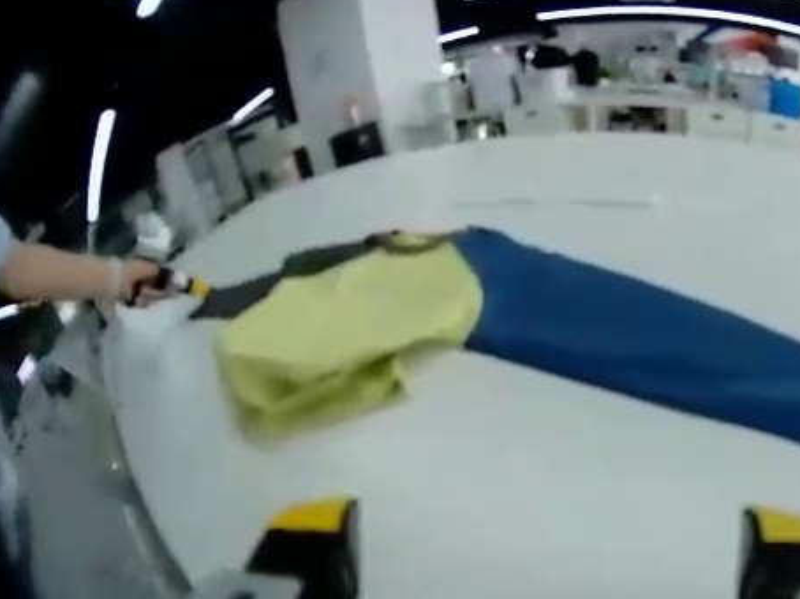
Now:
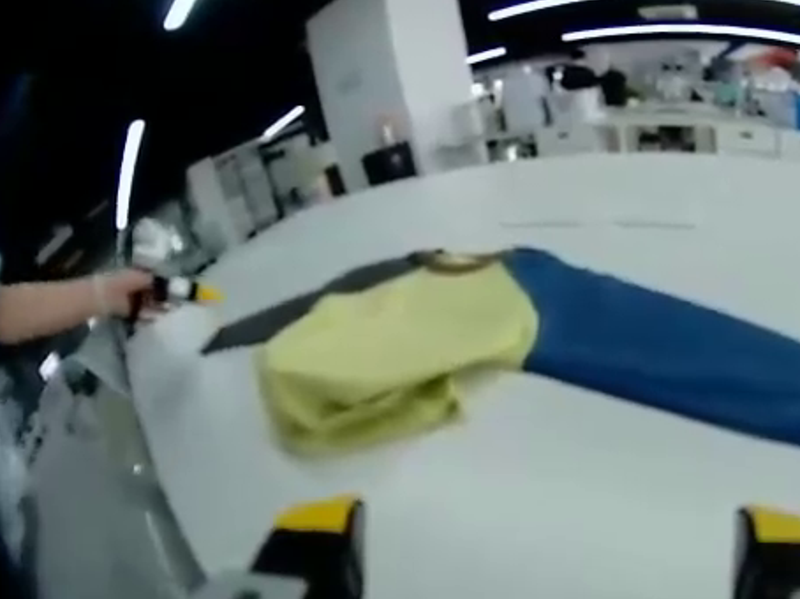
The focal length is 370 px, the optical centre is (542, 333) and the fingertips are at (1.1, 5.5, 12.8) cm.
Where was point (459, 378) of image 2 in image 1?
[404, 358]
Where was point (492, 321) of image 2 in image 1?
[439, 300]
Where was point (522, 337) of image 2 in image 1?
[466, 316]
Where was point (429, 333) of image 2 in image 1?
[379, 314]
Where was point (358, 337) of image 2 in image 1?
[311, 319]
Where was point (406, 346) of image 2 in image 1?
[356, 327]
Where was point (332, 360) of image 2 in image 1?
[285, 342]
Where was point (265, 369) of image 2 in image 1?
[223, 353]
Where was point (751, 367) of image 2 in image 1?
[697, 346]
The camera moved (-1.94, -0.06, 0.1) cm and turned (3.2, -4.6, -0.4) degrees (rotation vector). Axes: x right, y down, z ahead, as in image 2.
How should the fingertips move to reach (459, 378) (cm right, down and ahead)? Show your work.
In image 1: (404, 358)
Lens distortion: too large to triangulate
Depth ≈ 27.7 cm
Right of the camera ≈ -6.3 cm
Down from the camera ≈ 3.5 cm
Offset = (right, down, depth) - fingertips = (-6.3, 3.5, 27.7) - (1.1, 5.5, 12.8) = (-7.4, -2.0, 14.9) cm
Between the fingers? no
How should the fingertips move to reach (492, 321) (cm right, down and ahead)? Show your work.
In image 1: (439, 300)
Lens distortion: too large to triangulate
Depth ≈ 32.2 cm
Right of the camera = (x - centre x) * depth / focal length = (492 - 542) * 32.2 / 370 = -4.4 cm
Down from the camera = (y - centre y) * depth / focal length = (321 - 333) * 32.2 / 370 = -1.0 cm
Offset = (right, down, depth) - fingertips = (-4.4, -1.0, 32.2) - (1.1, 5.5, 12.8) = (-5.5, -6.5, 19.4) cm
Between the fingers? no
